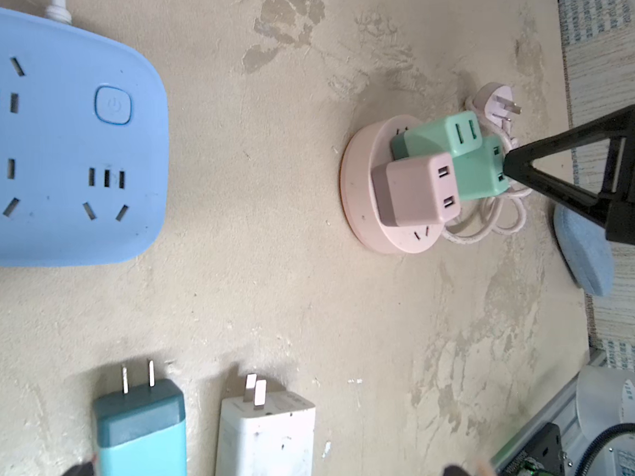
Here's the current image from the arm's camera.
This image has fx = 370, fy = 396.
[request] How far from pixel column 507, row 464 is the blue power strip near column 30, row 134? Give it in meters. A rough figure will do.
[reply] 0.52 meters
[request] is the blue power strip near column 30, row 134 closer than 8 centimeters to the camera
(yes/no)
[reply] No
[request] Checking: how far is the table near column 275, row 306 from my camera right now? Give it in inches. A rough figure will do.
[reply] 10 inches
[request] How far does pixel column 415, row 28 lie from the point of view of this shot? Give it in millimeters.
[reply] 323 millimeters
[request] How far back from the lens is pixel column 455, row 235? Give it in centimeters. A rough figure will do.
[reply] 38 centimeters
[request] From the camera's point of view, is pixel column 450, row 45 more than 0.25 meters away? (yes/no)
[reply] Yes
